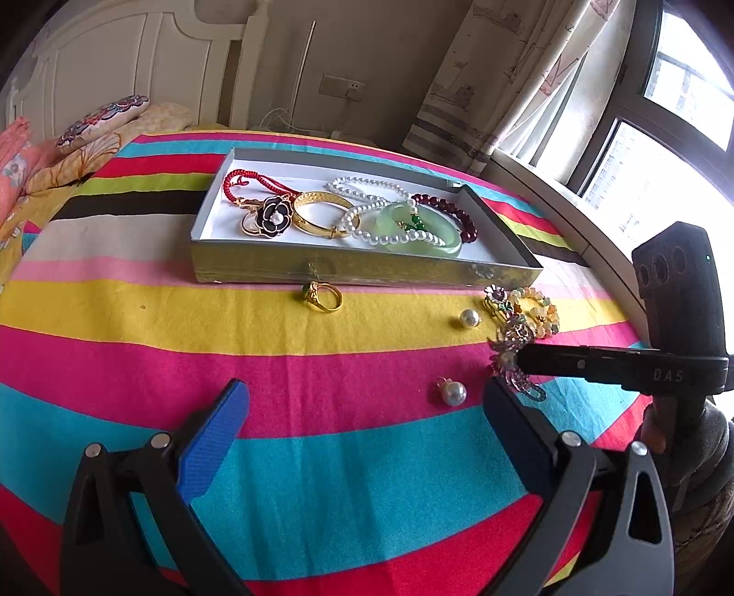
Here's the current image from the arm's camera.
Give me the range from the camera to the grey tray @ <367, 271>. A rough figure will do. Say it as you would aloud. Eighteen centimetres
How far does the camera sit from the point at <397, 256>? A rough figure will do. Say it as you would aloud. Seventeen centimetres
Need depth of the point at <224, 267> from the camera. A rough figure will do. Say it as you would aloud. Fifteen centimetres
Tell me the distance from the camera to the silver brooch @ <507, 346>. A rough figure will do. Say it as you would aloud. Eighteen centimetres
what depth is the point at <303, 440> at
A rough figure will do. Say it as you would aloud. Eleven centimetres
How much more distant from the viewpoint is the point at <475, 153> than the point at <276, 534>? A rough figure will do. Say it as you would aloud. Fifty-seven centimetres
